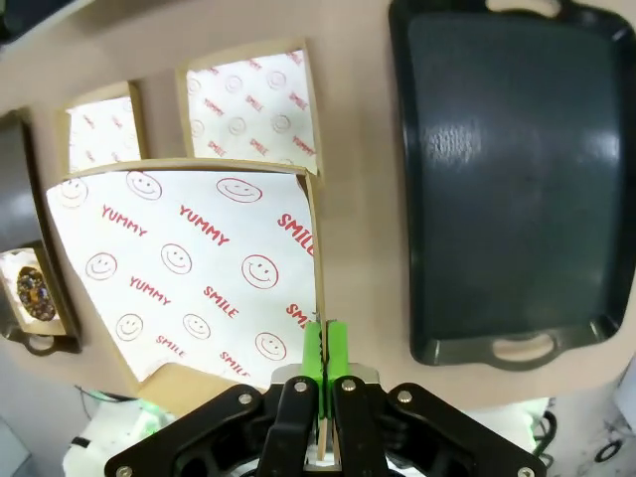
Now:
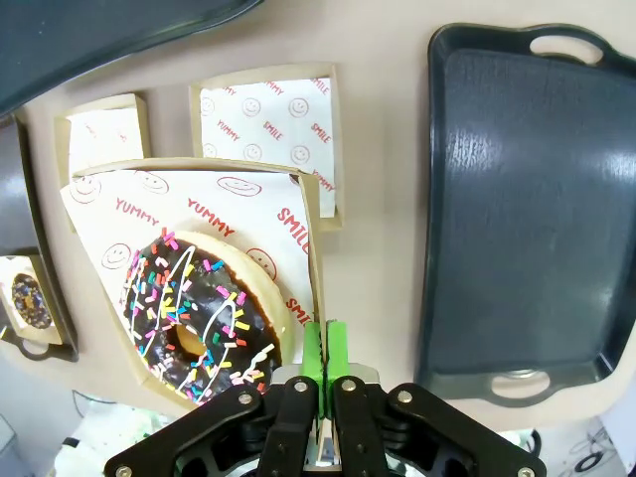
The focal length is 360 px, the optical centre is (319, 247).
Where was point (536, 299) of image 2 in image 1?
[527, 253]
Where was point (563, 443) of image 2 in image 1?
[582, 433]
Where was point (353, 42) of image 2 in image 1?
[322, 17]
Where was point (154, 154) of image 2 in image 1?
[148, 139]
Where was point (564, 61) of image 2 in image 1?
[525, 16]
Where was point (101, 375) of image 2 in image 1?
[105, 366]
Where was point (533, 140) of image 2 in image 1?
[502, 92]
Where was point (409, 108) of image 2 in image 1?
[379, 72]
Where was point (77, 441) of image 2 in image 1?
[87, 441]
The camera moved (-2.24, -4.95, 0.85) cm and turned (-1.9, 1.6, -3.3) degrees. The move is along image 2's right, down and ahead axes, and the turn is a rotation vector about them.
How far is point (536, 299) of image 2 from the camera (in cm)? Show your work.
Match in image 1: (527, 253)
Lens distortion: too large to triangulate
Estimated depth: about 34.5 cm
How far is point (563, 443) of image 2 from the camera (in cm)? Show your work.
Match in image 1: (582, 433)
Lens distortion: too large to triangulate
Estimated depth: about 159.4 cm
